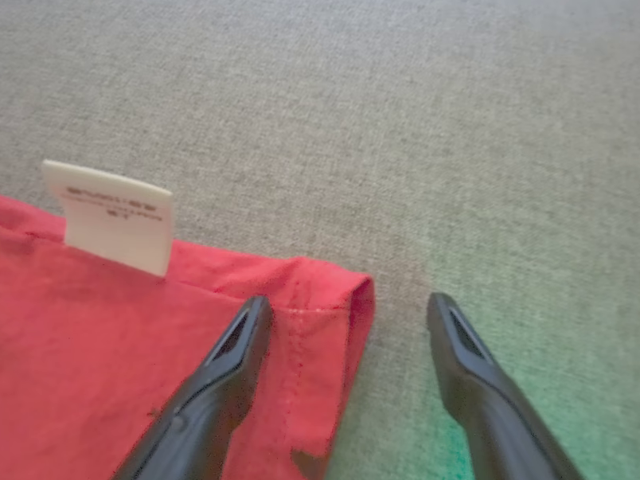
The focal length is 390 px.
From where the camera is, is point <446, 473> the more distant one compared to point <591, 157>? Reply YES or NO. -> NO
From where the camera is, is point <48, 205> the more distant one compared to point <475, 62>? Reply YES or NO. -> NO
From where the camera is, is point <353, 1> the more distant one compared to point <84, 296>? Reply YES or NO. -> YES
